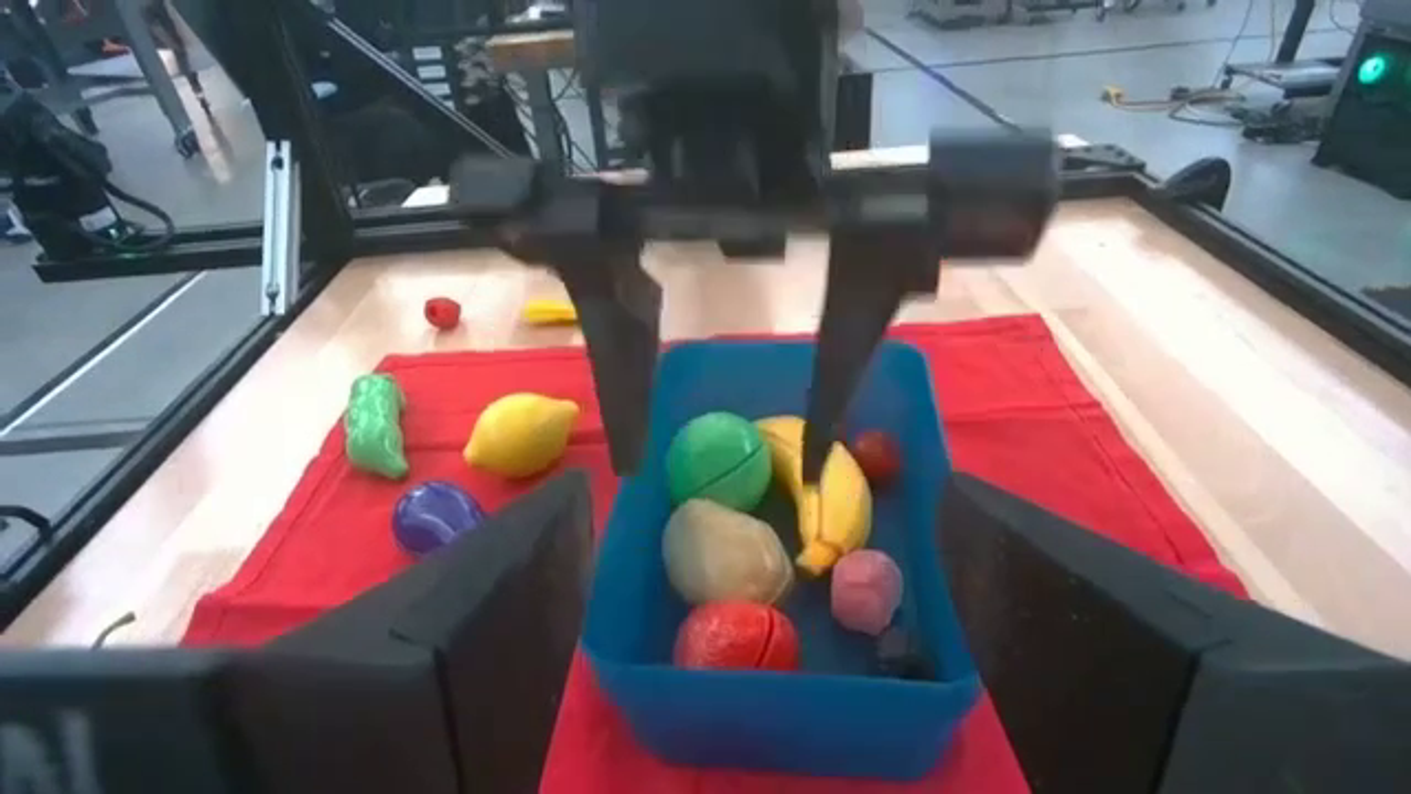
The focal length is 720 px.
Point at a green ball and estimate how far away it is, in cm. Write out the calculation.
Pixel: (717, 455)
Opposite edges: (666, 454), (769, 465)
Size in the image = sqrt((769 - 666)**2 + (465 - 454)**2) = 104 px
Physical size ~ 4.7 cm
Distance = focal length * physical size / size in the image = 720 * 4.7 / 104 = 32.5 cm
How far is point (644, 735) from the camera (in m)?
0.232
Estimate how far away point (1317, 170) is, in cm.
282.4
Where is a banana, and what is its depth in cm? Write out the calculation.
Pixel: (834, 503)
Opposite edges: (795, 495), (863, 476)
Size in the image = sqrt((863 - 795)**2 + (495 - 476)**2) = 71 px
Physical size ~ 3.1 cm
Distance = focal length * physical size / size in the image = 720 * 3.1 / 71 = 31.4 cm
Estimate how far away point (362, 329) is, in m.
0.536
